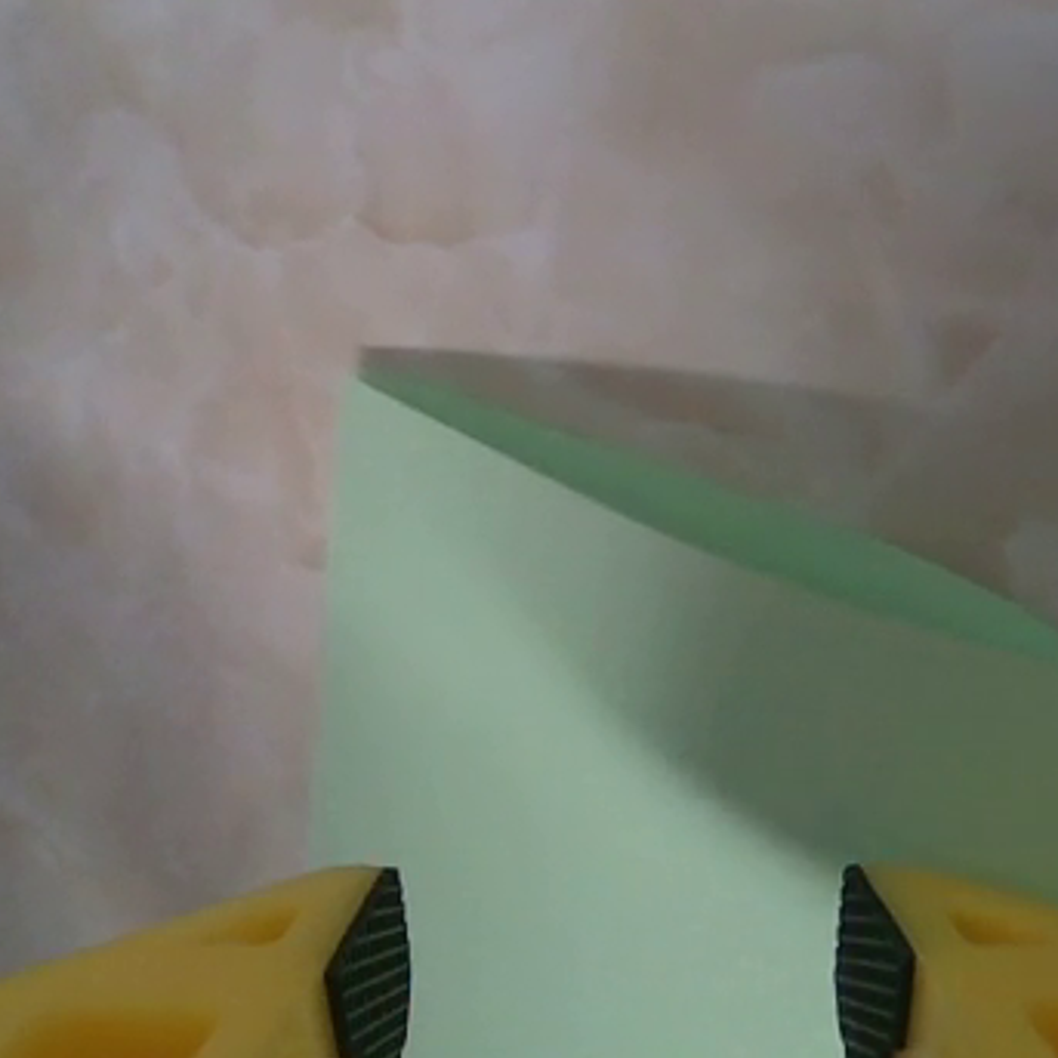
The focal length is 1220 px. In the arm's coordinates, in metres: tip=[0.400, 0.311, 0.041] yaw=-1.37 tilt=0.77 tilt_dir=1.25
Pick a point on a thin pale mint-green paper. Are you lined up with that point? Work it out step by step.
Thin pale mint-green paper: pixel (633, 698)
Spot straight below the gripper: (806, 820)
Offset right in the picture ≈ -0.021 m
Offset up in the picture ≈ 0.008 m
Picture right, in the arm's axes = (cos(yaw), sin(yaw)) = (cos(-1.37), sin(-1.37)) = (0.199, -0.980)
Picture up, in the arm's axes = (-sin(yaw), cos(yaw)) = (0.980, 0.199)
Move = offset right × picture right + offset up × picture up = -0.021 × (0.199, -0.980) + 0.008 × (0.980, 0.199) = (0.004, 0.022) m
New position = tip + move = (0.400, 0.311) + (0.004, 0.022) = (0.404, 0.333) m
Length of the move = √(0.004² + 0.022²) = 0.022 m
Lined up (within 0.02 m)? 0.022 ≥ 0.02, so no
